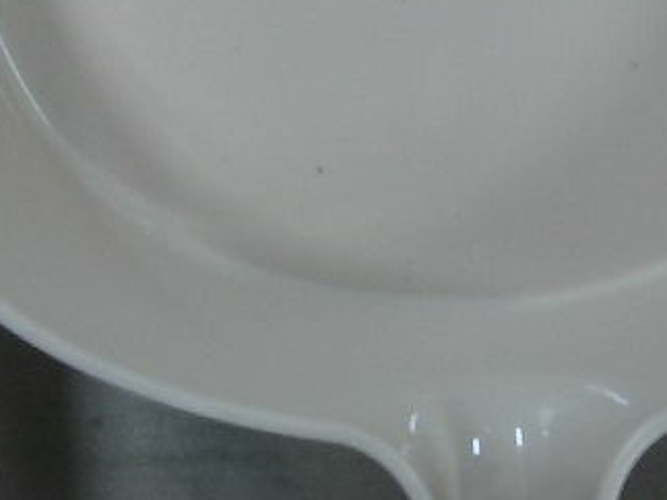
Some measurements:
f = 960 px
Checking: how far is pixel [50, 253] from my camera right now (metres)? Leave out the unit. 0.185
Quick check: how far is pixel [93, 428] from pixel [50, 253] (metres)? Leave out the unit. 0.051
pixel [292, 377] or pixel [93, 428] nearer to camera pixel [292, 377]
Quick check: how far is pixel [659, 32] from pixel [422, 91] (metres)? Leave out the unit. 0.052
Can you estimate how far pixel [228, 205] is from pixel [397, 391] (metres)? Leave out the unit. 0.072
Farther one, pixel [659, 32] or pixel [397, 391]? pixel [659, 32]
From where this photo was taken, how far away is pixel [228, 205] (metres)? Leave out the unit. 0.211
